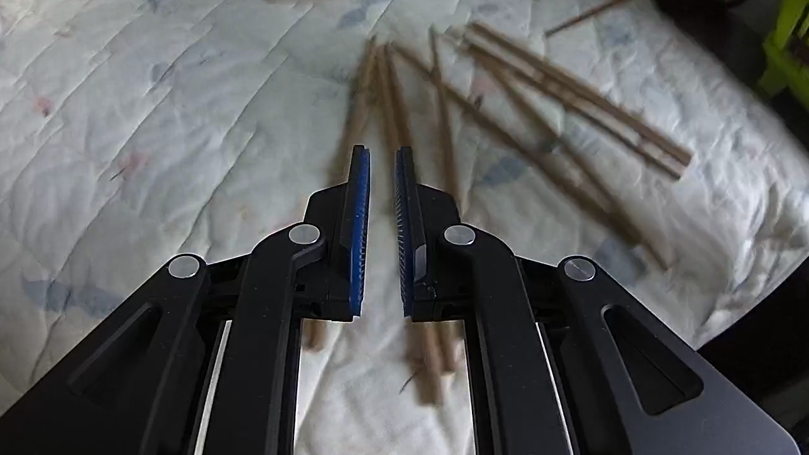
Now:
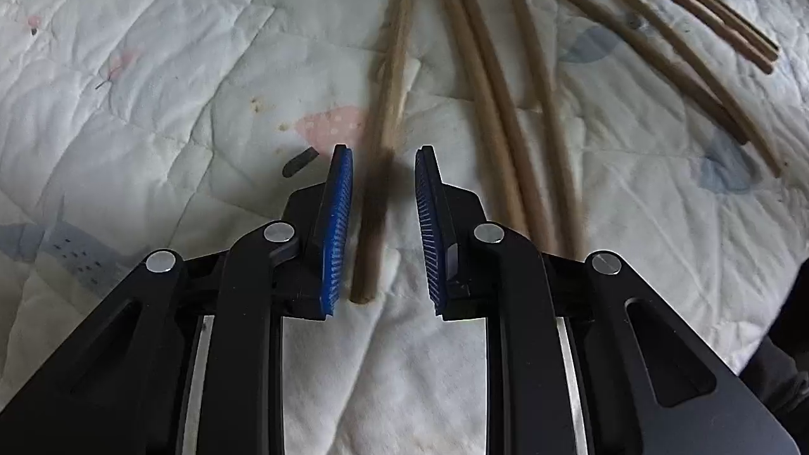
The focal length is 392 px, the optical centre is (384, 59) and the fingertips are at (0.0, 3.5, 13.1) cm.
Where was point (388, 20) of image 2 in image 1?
[342, 151]
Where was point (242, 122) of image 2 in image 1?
[233, 224]
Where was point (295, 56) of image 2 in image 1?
[271, 175]
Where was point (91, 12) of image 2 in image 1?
[100, 110]
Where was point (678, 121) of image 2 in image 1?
[571, 232]
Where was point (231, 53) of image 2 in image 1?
[222, 168]
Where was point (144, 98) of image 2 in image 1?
[153, 196]
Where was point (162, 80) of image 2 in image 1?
[168, 184]
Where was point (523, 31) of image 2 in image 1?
[446, 163]
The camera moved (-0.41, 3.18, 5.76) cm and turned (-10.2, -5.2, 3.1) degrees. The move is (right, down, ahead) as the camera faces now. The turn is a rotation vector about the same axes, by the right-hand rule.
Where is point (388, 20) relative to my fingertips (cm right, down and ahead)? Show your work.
Same point in image 1: (342, 151)
Lens distortion: small
With the camera's turn undone = (342, 151) rotated by (10.2, 5.2, -3.1) degrees = (381, 80)
Shift in y = 80 − 20 = 60 px
Pixels from centre = 80 − 59 = 21 px
Depth = (focal length × move down − pixels from centre × move ahead) ÷ shift = (392 × 3.18 − 21 × 5.76) ÷ 60 = (1246.56 − 120.96) ÷ 60 = 1125.6 ÷ 60 = 18.8 cm
Right of the camera = (x − centre x) × depth ÷ focal length = (388 − 384) × 18.8 ÷ 392 = 0.2 cm
Down from the camera = (y − centre y) × depth ÷ focal length = (20 − 59) × 18.8 ÷ 392 = -1.9 cm
Offset = (right, down, depth) − fingertips = (0.2, -1.9, 18.8) − (0.0, 3.5, 13.1) = (0.2, -5.4, 5.7) cm
Between the fingers? no
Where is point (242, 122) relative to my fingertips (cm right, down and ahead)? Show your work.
Same point in image 1: (233, 224)
Lens distortion: too large to triangulate
Estimated depth ≈ 14.1 cm
Right of the camera ≈ -5.4 cm
Down from the camera ≈ 2.4 cm
Offset = (right, down, depth) − fingertips = (-5.4, 2.4, 14.1) − (0.0, 3.5, 13.1) = (-5.4, -1.1, 1.0) cm
Between the fingers? no
